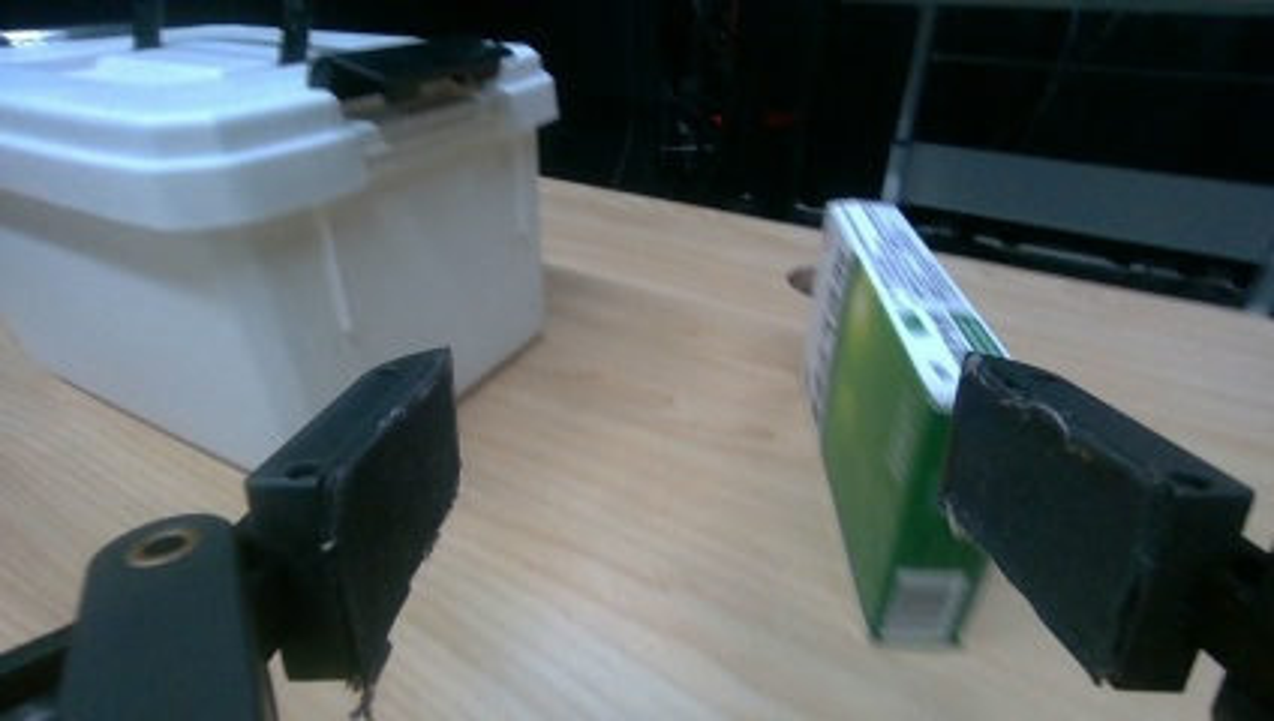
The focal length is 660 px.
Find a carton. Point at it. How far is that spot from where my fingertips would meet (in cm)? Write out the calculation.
Where the fingertips would meet: at (687, 397), depth ≈ 11.2 cm
Carton: at (890, 419), depth ≈ 18.2 cm
Forward = object depth - fingertip depth = 18.2 - 11.2 = 7.0 cm
Right of the fingertips ≈ 6.2 cm
Down from the fingertips ≈ 1.0 cm
Total distance = √(forward² + right² + down²) = √(7.0² + 6.2² + 1.0²) = 9.4 cm
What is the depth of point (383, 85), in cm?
20.7
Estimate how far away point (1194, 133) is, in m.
1.320
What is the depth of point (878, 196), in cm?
165.0
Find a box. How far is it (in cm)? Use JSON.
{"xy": [253, 211], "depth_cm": 17.8}
